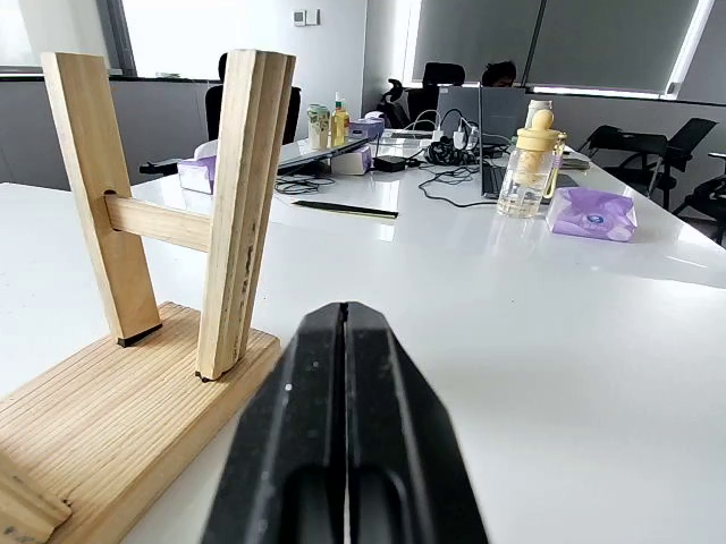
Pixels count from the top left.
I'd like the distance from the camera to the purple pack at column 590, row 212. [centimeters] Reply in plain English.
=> The purple pack at column 590, row 212 sits 58.6 centimeters from the camera.
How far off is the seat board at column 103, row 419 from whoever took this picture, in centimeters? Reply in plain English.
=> From the viewpoint of this photo, the seat board at column 103, row 419 is 22.1 centimeters away.
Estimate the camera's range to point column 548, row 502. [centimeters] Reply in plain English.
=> Point column 548, row 502 lies at roughly 21.2 centimeters from the camera.
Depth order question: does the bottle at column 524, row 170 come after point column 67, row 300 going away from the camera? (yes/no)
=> Yes
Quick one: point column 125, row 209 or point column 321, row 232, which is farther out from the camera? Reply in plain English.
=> When point column 321, row 232 and point column 125, row 209 are compared by camera distance, the farther is point column 321, row 232.
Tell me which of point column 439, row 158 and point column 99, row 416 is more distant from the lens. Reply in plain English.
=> Looking at point column 439, row 158 and point column 99, row 416, the one further back is point column 439, row 158.
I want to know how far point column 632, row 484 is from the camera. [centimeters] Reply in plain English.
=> Along the camera's viewing axis, point column 632, row 484 is 22.3 centimeters out.
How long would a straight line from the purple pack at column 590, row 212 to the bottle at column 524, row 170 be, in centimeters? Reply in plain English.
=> Measured in 3D, the distance from the purple pack at column 590, row 212 to the bottle at column 524, row 170 is 13.9 centimeters.
